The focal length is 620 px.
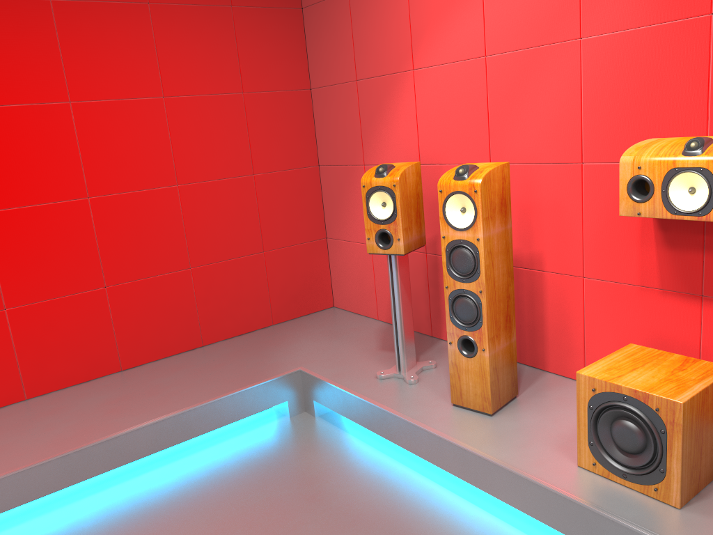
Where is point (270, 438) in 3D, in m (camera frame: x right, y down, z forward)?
(-0.43, 0.86, 3.12)

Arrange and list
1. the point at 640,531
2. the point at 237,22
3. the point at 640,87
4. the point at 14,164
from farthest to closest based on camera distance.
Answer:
the point at 237,22 > the point at 14,164 > the point at 640,87 > the point at 640,531

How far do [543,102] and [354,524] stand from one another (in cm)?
192

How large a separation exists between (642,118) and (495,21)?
2.76 ft

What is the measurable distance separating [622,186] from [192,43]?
2.52m

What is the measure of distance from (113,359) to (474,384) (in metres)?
2.08

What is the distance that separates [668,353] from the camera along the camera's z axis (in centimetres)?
218

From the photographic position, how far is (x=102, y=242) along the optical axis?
3.39 meters

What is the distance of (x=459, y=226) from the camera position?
2491 mm

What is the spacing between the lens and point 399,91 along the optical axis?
3402 millimetres

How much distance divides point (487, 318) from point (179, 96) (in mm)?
2217

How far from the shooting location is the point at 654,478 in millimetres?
1954

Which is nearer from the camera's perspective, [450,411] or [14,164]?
[450,411]

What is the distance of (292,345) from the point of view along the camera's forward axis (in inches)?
145

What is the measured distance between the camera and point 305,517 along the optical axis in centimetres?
246

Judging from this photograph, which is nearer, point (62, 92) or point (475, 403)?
point (475, 403)

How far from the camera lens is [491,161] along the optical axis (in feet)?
9.82

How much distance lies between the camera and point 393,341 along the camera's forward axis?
11.8 ft

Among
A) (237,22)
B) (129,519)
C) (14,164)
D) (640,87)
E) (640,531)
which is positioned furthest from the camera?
(237,22)

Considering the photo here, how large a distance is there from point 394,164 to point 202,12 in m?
1.57

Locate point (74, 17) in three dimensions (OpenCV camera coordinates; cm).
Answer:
(-145, -129, 317)

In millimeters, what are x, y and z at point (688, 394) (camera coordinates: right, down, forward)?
(1007, 386, 1874)
